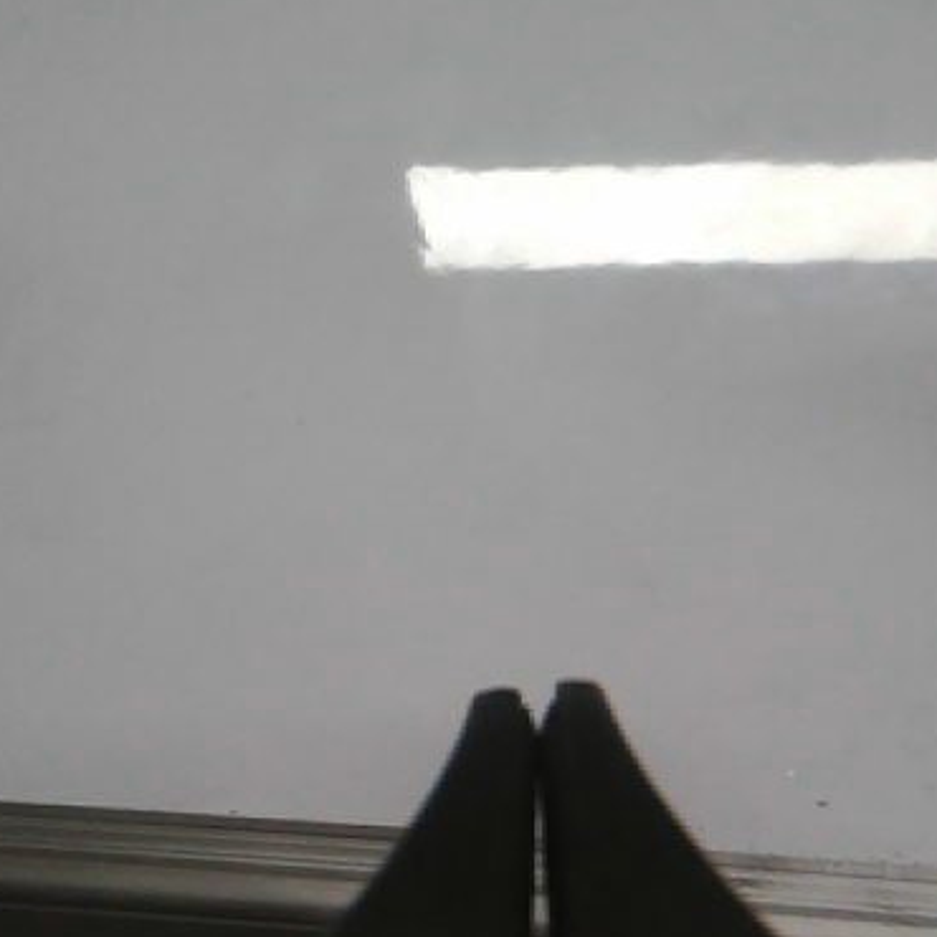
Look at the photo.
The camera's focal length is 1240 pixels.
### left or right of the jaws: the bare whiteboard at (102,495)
left

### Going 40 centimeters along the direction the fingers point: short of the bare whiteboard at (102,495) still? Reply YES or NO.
NO

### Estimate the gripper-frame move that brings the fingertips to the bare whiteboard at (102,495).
left 10.2 centimeters; down 4.5 centimeters; forward 17.5 centimeters

